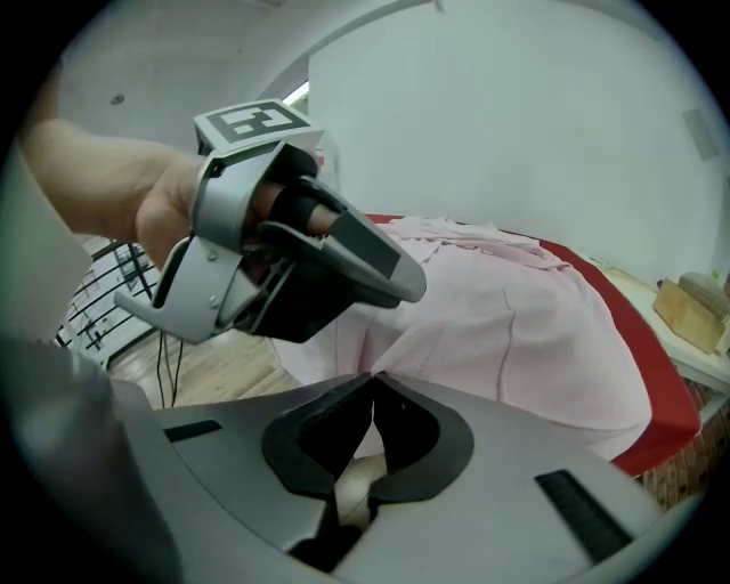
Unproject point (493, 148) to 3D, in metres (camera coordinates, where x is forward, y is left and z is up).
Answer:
(0.510, -0.509, 0.597)

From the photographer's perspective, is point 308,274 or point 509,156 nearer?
point 308,274

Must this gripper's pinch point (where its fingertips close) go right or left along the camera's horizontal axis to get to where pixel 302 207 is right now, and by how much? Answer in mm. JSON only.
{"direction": "left", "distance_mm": 37}

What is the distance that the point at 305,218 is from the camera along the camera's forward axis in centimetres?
10.0

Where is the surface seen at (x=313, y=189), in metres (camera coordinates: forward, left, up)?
(0.098, 0.038, 0.064)

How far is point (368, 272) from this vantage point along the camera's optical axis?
4.38 inches

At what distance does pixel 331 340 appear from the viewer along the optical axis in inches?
8.58

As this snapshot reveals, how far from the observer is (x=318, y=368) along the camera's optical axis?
290mm

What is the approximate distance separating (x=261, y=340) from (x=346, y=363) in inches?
48.29

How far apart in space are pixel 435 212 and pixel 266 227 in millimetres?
866

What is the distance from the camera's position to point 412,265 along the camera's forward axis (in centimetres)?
12.4

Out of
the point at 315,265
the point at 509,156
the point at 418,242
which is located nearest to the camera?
the point at 315,265

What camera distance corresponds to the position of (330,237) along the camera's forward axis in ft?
0.329

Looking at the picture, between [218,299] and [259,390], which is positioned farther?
[259,390]

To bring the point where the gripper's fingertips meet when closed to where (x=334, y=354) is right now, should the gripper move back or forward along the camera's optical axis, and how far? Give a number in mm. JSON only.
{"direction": "forward", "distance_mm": 121}

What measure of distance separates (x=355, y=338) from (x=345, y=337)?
17 millimetres

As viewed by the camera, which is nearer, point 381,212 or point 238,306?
point 238,306

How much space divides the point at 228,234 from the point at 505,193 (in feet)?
2.949

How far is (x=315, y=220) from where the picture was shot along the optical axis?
101 millimetres

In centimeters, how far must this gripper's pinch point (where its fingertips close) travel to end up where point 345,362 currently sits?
11.9

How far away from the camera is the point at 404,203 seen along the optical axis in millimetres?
858

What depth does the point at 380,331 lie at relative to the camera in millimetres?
165

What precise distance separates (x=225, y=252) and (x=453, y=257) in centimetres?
32.4

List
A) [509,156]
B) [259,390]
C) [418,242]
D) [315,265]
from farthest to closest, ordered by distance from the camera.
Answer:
[259,390]
[509,156]
[418,242]
[315,265]

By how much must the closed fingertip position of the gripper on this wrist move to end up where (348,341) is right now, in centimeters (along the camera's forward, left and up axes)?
(8.6, 2.1, -0.6)

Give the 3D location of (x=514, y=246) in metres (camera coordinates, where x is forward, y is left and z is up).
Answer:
(0.330, -0.335, 0.102)

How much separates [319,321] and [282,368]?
1.049 m
